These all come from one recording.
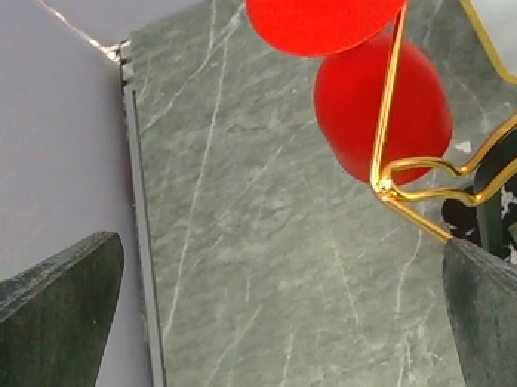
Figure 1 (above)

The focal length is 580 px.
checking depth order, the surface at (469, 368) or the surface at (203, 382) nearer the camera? surface at (469, 368)
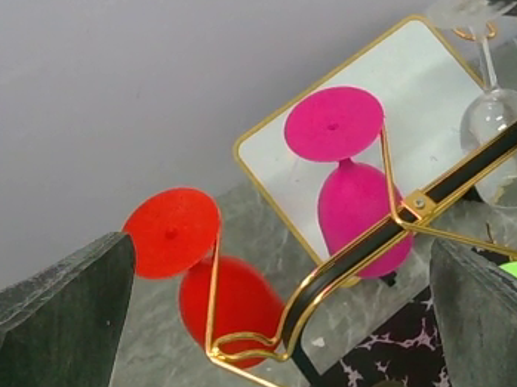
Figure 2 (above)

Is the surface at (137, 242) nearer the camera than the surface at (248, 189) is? Yes
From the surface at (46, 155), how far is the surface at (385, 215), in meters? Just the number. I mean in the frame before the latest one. 0.319
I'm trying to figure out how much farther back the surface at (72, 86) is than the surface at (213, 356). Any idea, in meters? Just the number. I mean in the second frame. 0.282
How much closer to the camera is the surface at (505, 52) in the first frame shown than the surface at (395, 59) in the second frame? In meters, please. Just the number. 0.229
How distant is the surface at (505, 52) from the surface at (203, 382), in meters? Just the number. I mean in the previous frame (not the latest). 0.393
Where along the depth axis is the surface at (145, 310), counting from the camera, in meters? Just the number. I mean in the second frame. 0.750
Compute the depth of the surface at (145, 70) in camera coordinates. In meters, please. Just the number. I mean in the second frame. 0.654
